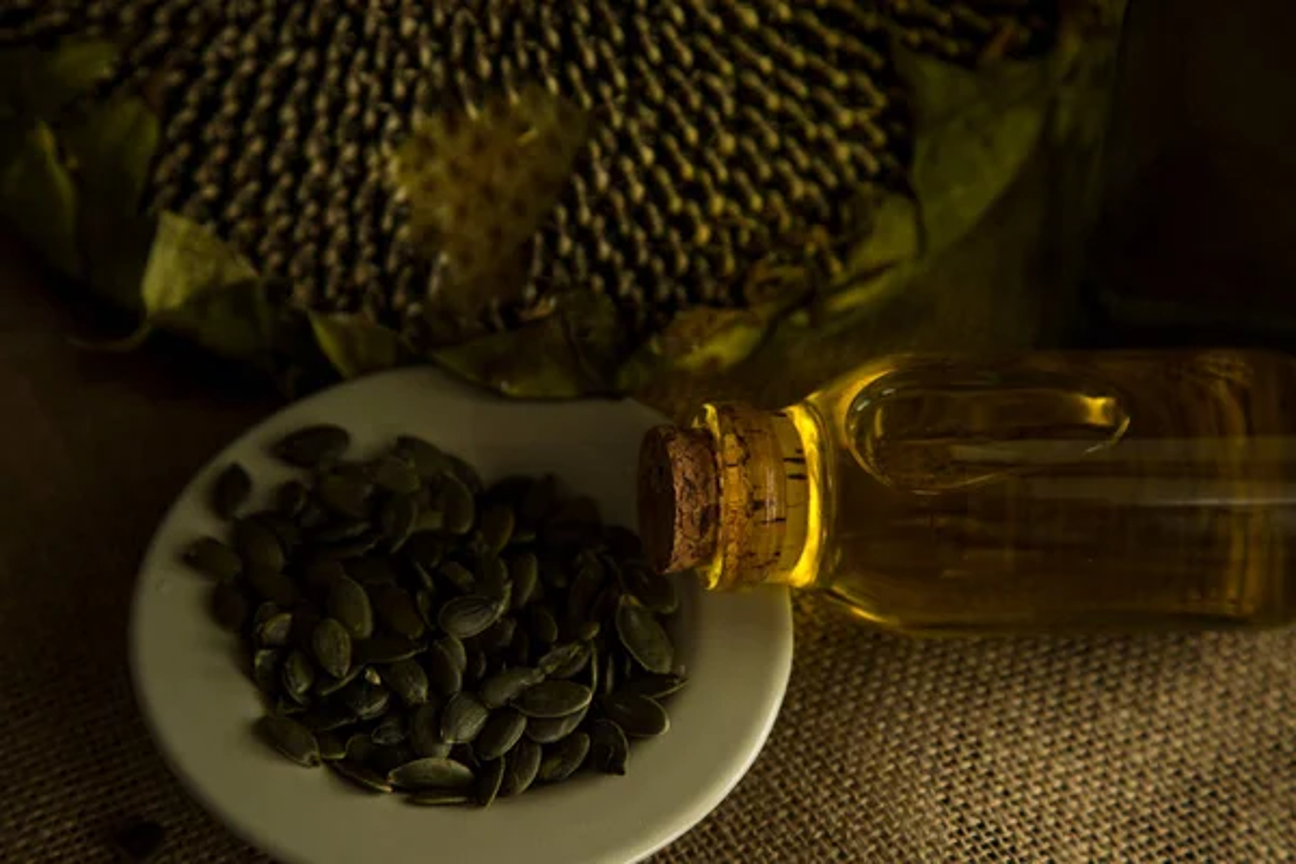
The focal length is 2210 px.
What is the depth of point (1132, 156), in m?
0.479
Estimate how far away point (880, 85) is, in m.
0.452
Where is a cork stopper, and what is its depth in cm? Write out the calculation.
Pixel: (677, 497)
Endpoints: (675, 426), (679, 569)
Apparent span = sqrt((679 - 675)^2 + (569 - 426)^2) = 143 px
Real span ≈ 2.6 cm
Distance = focal length * real span / apparent span = 2210 * 2.6 / 143 = 40.2 cm
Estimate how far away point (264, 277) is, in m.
0.460
